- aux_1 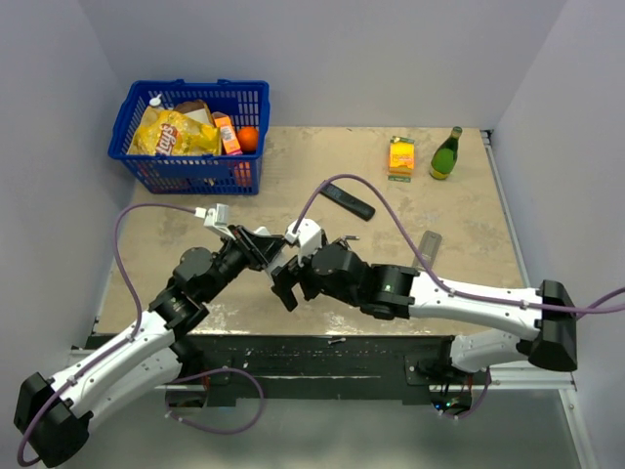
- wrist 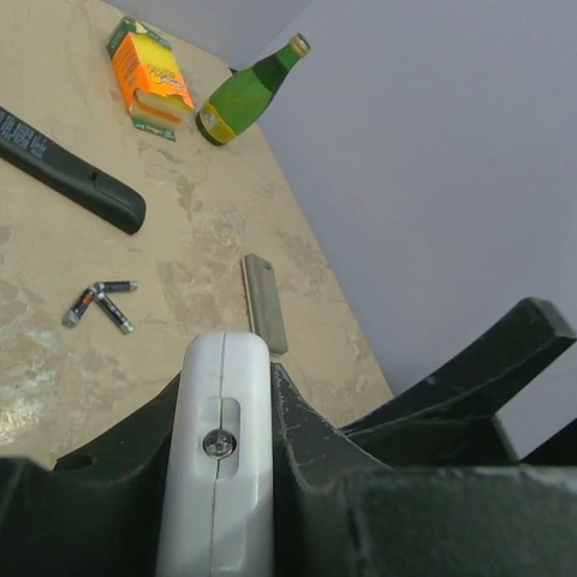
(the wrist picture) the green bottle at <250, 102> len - 18 cm
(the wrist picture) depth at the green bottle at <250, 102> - 64 cm
